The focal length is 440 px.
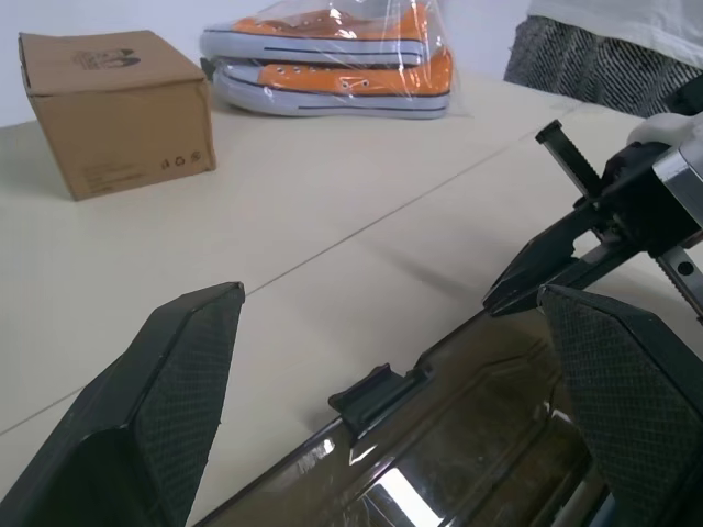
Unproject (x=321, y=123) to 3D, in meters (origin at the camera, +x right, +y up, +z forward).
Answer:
(-0.033, 0.159, 0.486)

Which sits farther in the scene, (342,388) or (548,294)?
(342,388)

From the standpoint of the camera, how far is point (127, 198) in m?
0.353

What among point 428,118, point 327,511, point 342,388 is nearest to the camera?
point 327,511

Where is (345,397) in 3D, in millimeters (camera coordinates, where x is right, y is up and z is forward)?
(-2, -60, 195)

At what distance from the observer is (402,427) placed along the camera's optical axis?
19.4 cm

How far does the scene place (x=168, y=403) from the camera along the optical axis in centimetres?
6.4

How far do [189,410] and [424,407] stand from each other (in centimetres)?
15.0

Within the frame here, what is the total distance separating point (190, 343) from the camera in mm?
72

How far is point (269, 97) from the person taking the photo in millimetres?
472

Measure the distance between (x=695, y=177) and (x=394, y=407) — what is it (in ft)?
0.497

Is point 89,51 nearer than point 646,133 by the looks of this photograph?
No

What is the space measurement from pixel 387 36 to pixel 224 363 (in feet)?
1.622

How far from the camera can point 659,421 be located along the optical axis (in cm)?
6.3

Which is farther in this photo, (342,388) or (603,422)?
(342,388)

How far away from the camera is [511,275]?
0.218 metres

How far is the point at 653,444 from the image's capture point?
64 millimetres

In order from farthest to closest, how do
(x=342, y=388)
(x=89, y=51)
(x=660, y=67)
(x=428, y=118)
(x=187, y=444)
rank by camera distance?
(x=660, y=67)
(x=428, y=118)
(x=89, y=51)
(x=342, y=388)
(x=187, y=444)

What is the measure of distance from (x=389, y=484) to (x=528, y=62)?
791 millimetres

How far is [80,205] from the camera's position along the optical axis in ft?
1.122

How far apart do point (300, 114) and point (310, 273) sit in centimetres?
27.2

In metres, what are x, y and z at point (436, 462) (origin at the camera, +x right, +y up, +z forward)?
(0.037, -0.084, 0.184)

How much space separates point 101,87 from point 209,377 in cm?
32.3
